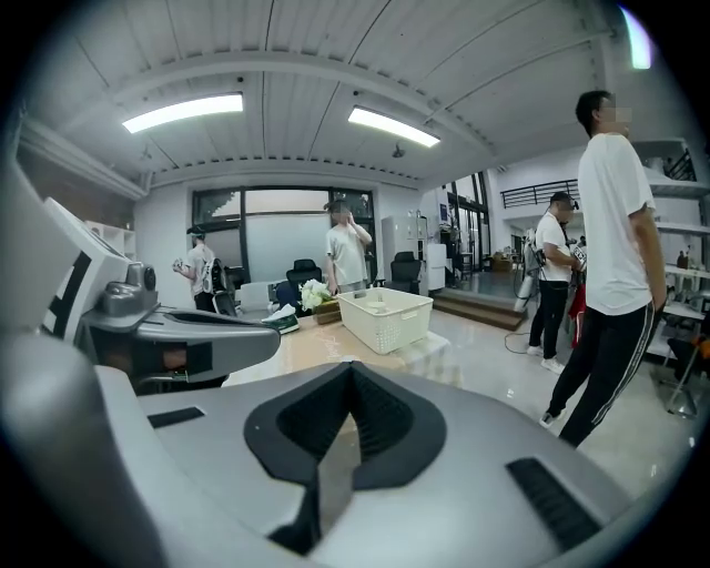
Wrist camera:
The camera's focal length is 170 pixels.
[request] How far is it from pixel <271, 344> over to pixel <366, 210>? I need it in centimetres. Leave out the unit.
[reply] 375
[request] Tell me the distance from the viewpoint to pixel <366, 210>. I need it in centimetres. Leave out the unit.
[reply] 350
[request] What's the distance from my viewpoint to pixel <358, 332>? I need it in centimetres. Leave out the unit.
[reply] 60
